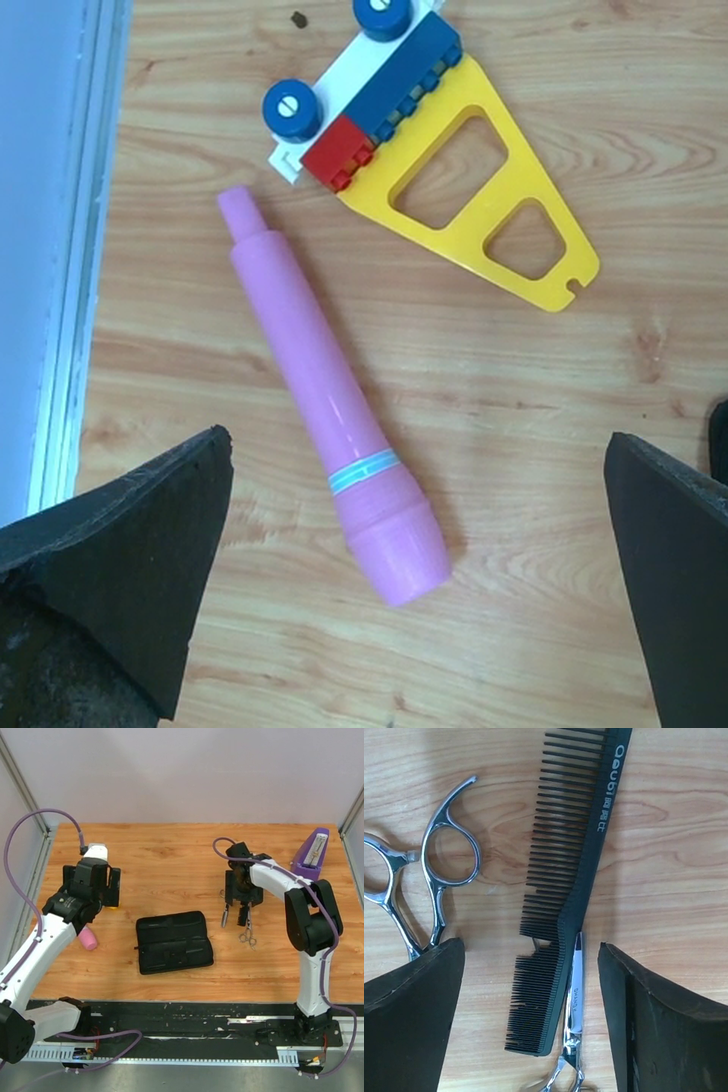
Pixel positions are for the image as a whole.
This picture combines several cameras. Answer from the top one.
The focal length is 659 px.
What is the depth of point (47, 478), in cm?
41.3
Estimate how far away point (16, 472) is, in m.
0.438
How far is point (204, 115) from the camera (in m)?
0.386
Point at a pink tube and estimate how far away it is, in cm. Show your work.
Position in the image: (323, 387)
Edge pixels: (223, 193), (423, 594)
Size in the image = √((423 - 223)² + (594 - 193)²) = 448 px
Physical size ≈ 23.2 cm
Distance = focal length · physical size / size in the image = 659 · 23.2 / 448 = 34.1 cm
